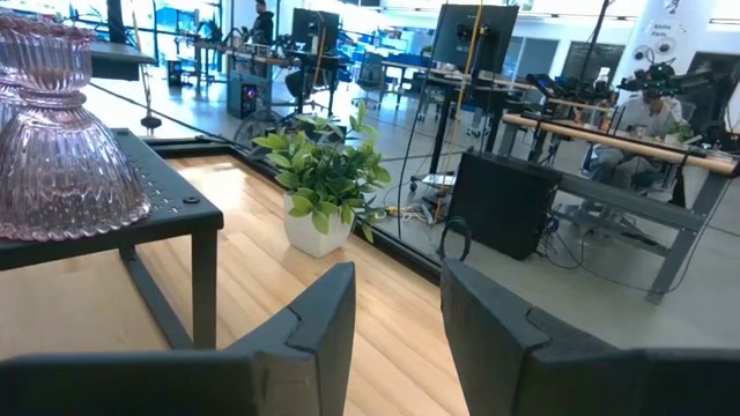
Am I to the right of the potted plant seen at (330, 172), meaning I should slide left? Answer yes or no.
Yes.
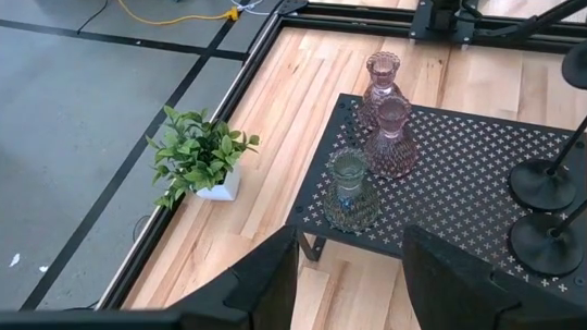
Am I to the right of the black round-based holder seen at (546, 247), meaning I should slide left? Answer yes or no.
No.
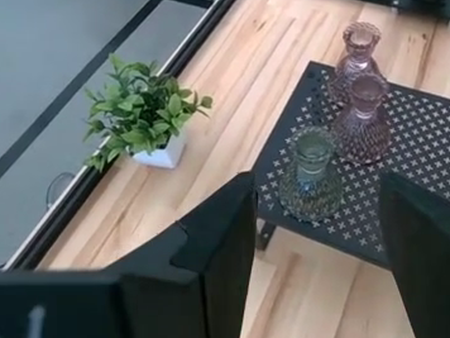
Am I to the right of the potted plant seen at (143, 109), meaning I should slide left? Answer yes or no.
Yes.
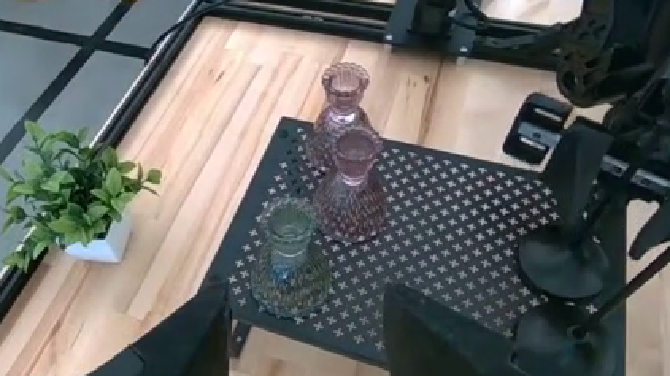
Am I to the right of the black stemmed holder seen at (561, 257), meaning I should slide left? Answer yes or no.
No.
